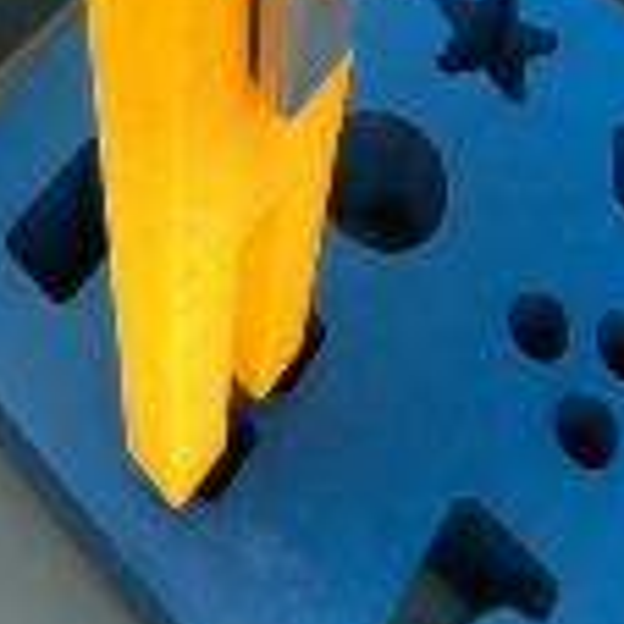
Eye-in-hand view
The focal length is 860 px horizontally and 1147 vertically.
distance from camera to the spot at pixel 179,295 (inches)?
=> About 6.4 inches.
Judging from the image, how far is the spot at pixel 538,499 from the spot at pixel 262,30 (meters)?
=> 0.160 meters
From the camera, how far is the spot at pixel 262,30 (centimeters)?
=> Close to 12.8 centimeters.
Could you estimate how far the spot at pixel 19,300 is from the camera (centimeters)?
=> The camera is 25.4 centimeters from the spot at pixel 19,300.
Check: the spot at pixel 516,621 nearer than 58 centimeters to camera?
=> yes
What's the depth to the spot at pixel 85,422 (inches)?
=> Maybe 9.6 inches.
